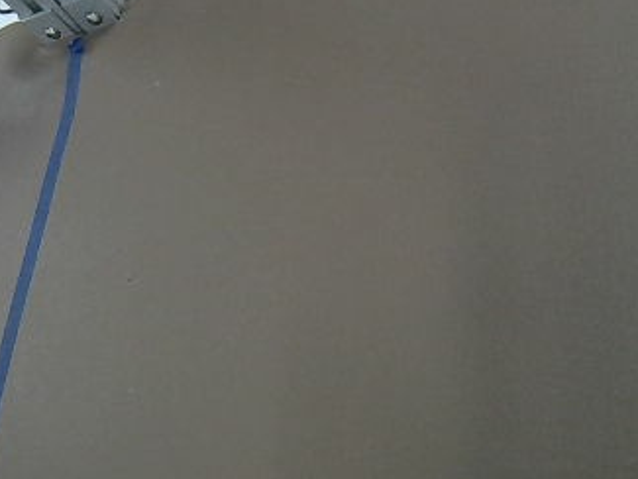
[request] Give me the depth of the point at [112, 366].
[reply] approx. 420 millimetres
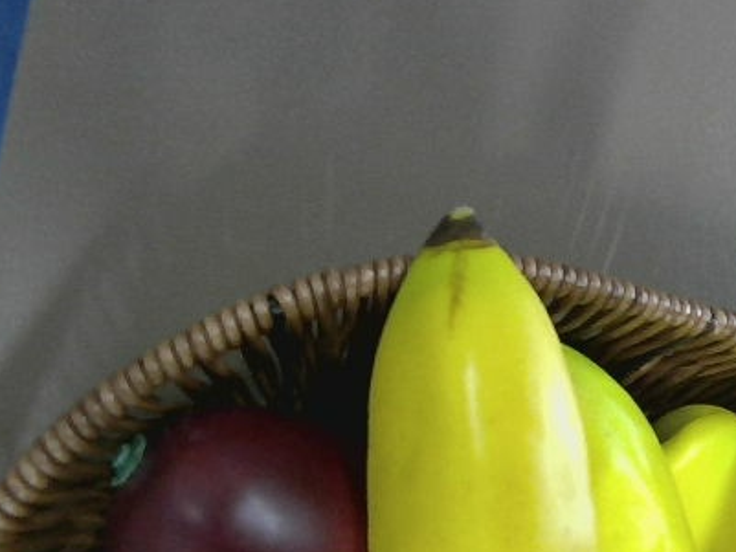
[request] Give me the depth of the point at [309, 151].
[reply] approx. 202 millimetres
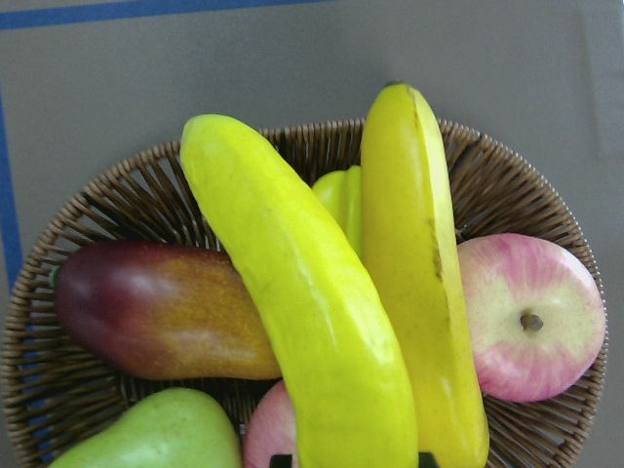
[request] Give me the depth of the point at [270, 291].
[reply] approx. 152 millimetres
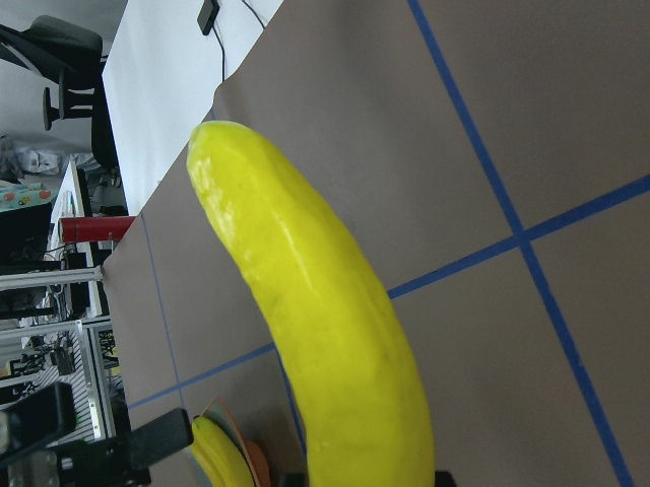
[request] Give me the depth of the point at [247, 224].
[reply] approx. 167 millimetres
